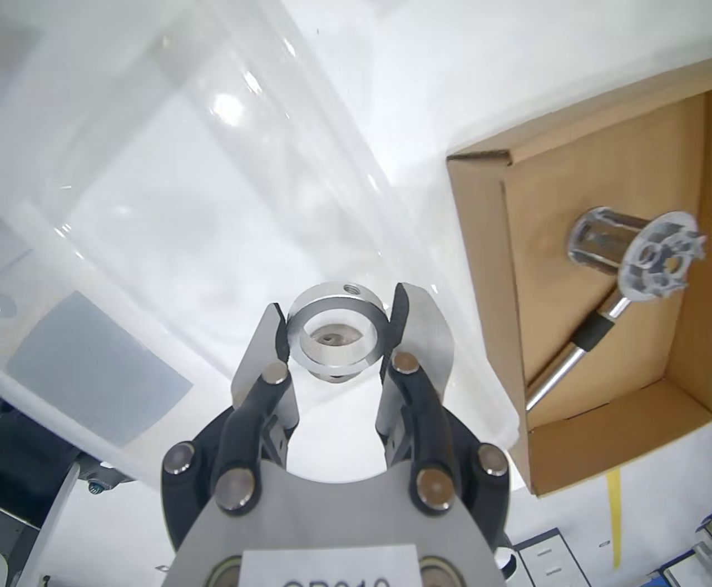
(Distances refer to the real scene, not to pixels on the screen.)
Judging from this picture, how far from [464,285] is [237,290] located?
18.4 cm

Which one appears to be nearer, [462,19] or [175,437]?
[462,19]

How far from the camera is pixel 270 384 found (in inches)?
3.27

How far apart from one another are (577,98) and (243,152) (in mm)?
222

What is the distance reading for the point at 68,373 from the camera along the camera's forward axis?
230 millimetres

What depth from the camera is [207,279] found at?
8.00 inches

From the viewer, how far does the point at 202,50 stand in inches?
5.47

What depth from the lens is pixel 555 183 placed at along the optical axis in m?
0.18

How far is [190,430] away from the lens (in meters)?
0.27

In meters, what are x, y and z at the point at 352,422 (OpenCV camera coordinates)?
(0.004, 0.141, 0.286)

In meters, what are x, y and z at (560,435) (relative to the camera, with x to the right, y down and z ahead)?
(0.242, 0.163, 0.287)

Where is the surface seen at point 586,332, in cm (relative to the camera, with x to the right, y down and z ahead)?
(22.2, 3.7, 23.6)

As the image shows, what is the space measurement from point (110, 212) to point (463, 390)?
0.34 meters

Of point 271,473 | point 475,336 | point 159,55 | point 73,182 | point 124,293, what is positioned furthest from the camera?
point 475,336

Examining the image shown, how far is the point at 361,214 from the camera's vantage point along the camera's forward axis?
18.8 centimetres

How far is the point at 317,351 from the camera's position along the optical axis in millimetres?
131

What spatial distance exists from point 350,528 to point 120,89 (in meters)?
0.23

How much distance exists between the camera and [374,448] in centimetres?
31.1

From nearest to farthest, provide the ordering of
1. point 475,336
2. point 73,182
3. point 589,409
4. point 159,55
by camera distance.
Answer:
point 159,55 → point 73,182 → point 475,336 → point 589,409

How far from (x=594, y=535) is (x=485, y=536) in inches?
135.67

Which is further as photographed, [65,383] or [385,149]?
[65,383]

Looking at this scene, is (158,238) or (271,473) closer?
(271,473)

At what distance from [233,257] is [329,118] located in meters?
0.12
